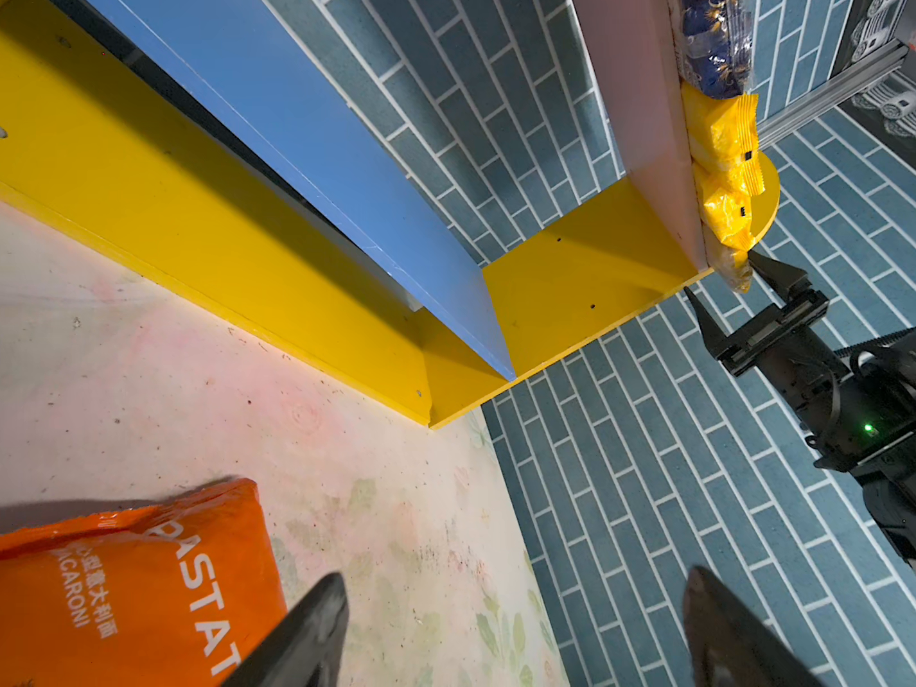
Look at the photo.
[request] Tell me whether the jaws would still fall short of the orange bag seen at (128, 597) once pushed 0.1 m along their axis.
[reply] No.
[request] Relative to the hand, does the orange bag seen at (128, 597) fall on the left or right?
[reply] left
